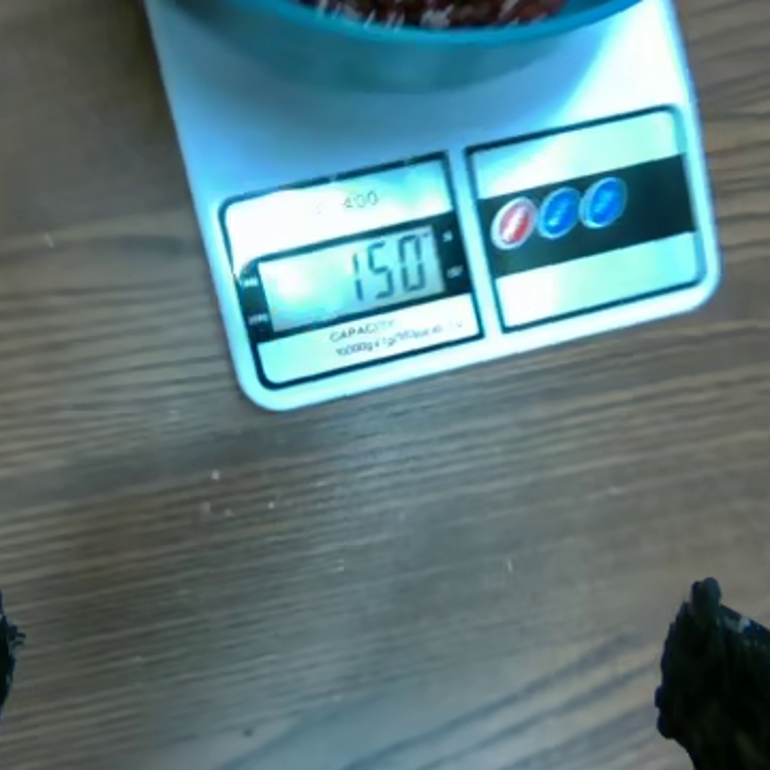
The sideways correction needed to align the end effector with the scale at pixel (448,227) is 3 centimetres to the right.
Along where the gripper points, the separation between its tips and the scale is 13 centimetres.
